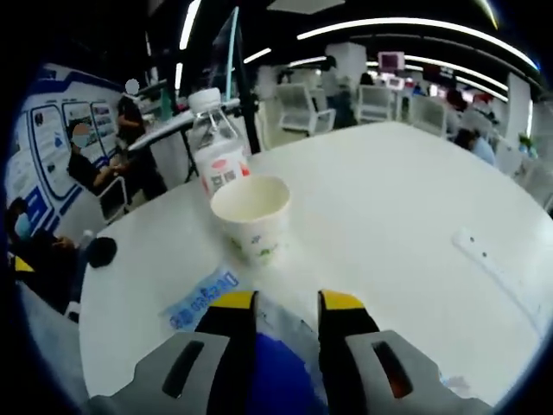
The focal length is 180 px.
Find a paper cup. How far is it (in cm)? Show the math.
Pixel: (251, 198)
Opposite edges: (236, 179), (281, 249)
Size in the image = √((281 − 236)² + (249 − 179)²) = 83 px
Physical size ≈ 8.3 cm
Distance from the camera = focal length × physical size ÷ size in the image = 180 × 8.3 ÷ 83 = 18.0 cm
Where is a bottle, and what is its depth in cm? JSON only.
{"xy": [219, 155], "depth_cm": 16.3}
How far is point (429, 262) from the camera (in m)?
0.161
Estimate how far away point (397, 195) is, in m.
0.260
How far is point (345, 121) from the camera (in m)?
2.784
